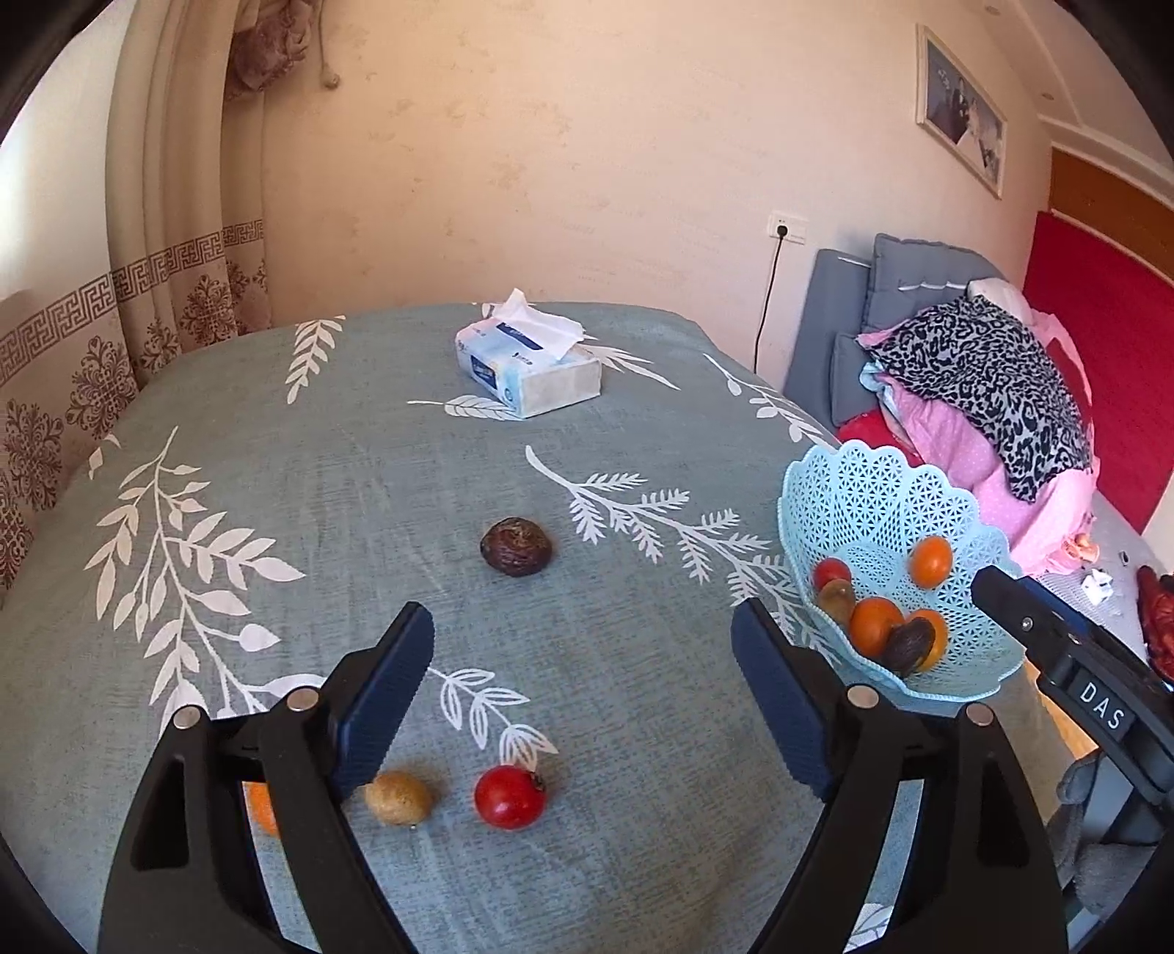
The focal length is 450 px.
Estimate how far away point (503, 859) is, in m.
0.135
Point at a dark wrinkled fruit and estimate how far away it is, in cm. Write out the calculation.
Pixel: (515, 544)
Edges: (493, 525), (539, 570)
Size in the image = √((539 − 493)² + (570 − 525)²) = 64 px
Physical size ≈ 3.8 cm
Distance = focal length × physical size / size in the image = 450 × 3.8 / 64 = 26.7 cm
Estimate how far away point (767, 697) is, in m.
0.084
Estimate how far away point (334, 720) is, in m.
0.062
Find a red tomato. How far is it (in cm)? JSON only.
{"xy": [507, 796], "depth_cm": 14.5}
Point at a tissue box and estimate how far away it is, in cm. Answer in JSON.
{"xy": [519, 372], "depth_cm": 36.5}
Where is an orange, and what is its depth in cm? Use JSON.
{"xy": [931, 561], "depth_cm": 25.0}
